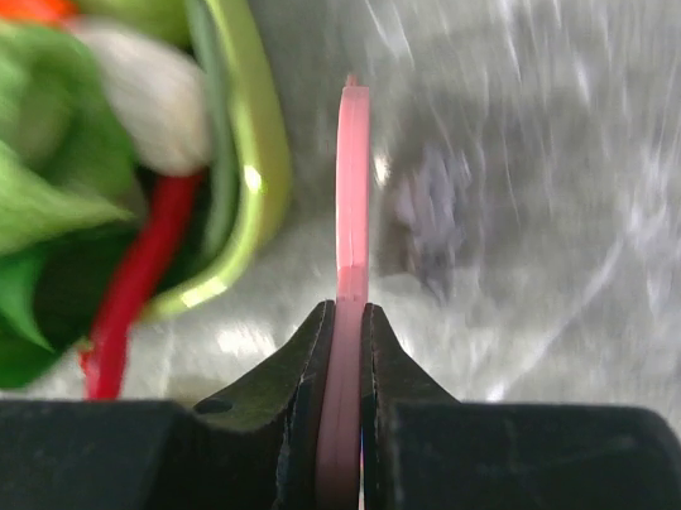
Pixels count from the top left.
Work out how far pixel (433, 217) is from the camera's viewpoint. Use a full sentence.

Relative to the camera, pixel (433, 217) sits at a depth of 10.8 in.

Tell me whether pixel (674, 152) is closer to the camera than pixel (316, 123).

yep

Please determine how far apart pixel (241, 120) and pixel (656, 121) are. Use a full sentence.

The 3D distance between pixel (241, 120) and pixel (656, 121) comes to 7.6 in.

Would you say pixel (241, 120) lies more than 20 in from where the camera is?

nope

